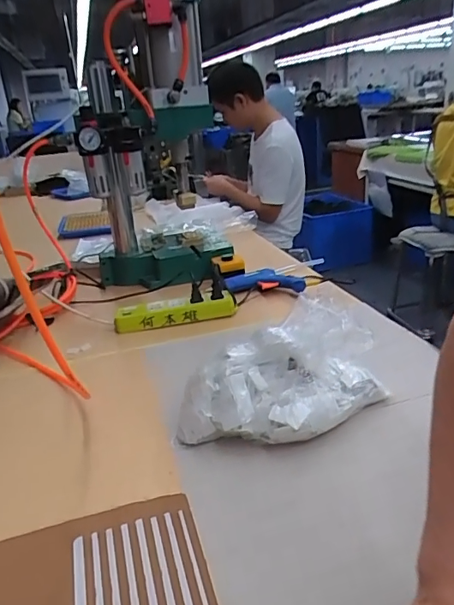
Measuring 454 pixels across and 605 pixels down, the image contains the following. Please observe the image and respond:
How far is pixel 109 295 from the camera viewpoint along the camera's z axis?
3.689 feet

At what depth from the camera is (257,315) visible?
3.325ft

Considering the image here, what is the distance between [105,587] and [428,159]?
8.287ft

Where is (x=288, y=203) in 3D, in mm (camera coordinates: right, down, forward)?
(250, -404, 1948)

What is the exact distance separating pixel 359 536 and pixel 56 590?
29.9 cm

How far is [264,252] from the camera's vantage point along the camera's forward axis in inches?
65.25

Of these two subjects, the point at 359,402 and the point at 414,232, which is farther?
the point at 414,232

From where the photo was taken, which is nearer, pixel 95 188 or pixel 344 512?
pixel 344 512

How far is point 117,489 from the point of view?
540 millimetres

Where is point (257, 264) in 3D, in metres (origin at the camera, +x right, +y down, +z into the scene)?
(0.107, -0.134, 1.683)

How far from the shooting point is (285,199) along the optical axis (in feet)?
6.405

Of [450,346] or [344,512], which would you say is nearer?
[450,346]

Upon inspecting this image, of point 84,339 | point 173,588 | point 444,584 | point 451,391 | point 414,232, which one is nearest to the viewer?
point 444,584

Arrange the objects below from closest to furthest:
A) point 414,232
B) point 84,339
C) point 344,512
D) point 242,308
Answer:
point 344,512 < point 84,339 < point 242,308 < point 414,232

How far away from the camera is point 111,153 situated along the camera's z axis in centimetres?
100.8

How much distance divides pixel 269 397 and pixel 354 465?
0.127 meters

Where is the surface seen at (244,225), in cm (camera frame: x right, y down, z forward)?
(5.9, -25.5, 159.1)

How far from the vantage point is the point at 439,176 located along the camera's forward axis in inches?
91.18

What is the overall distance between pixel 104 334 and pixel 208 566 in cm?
56.0

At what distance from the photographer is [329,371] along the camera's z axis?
0.646m

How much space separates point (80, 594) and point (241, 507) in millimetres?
181

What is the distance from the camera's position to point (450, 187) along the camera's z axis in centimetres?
224.3

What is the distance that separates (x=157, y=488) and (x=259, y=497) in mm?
117
